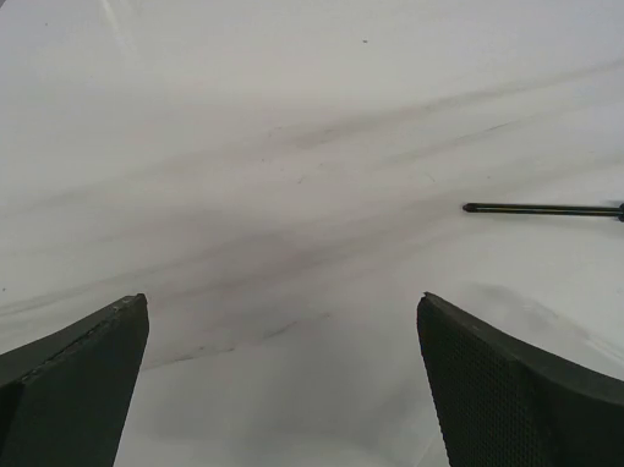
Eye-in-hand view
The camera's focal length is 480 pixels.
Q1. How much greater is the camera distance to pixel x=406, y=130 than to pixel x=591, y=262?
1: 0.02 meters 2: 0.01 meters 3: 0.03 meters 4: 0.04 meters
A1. 4

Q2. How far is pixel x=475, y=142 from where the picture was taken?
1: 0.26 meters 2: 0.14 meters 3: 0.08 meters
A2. 1

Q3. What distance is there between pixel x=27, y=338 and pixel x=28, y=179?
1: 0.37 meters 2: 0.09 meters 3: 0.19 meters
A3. 2

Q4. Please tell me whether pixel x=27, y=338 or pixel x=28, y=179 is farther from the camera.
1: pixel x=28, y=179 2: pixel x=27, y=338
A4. 1

